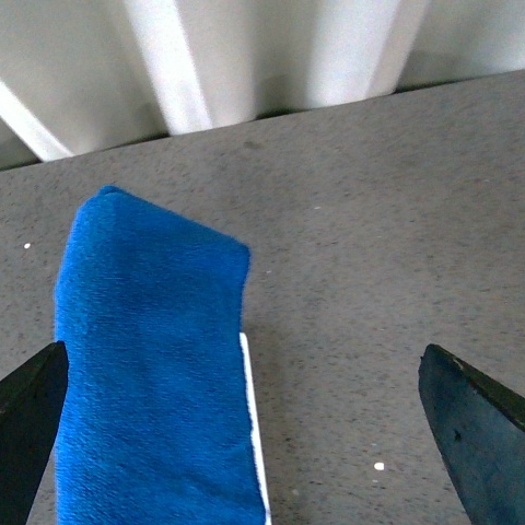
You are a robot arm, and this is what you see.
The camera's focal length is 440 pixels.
Operator: How far do the arm's fingertips sit from the blue fluffy towel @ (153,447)? Answer in centimetres. No need to be exact. Write numbers in words.
Robot: Twelve centimetres
